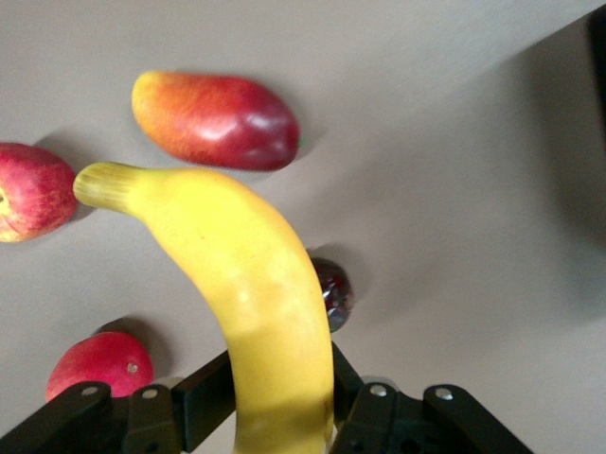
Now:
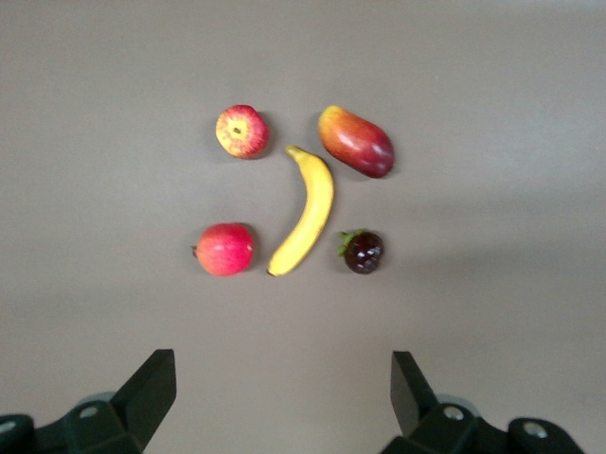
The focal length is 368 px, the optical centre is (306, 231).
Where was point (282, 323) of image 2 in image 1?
hidden
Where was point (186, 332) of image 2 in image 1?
out of view
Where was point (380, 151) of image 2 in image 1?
[263, 123]
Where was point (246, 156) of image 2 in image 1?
[45, 231]
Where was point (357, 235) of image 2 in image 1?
hidden
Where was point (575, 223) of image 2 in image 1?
out of view
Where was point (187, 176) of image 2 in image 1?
out of view
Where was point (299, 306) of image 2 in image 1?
hidden
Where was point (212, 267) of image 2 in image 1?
hidden
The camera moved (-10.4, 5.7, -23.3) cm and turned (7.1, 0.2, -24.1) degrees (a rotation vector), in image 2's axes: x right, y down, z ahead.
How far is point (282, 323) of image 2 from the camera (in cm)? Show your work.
Match in image 1: hidden, so can't triangulate
Depth ≈ 57.6 cm
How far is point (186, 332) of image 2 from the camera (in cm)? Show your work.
Match in image 1: out of view, so can't triangulate
Depth ≈ 58.8 cm
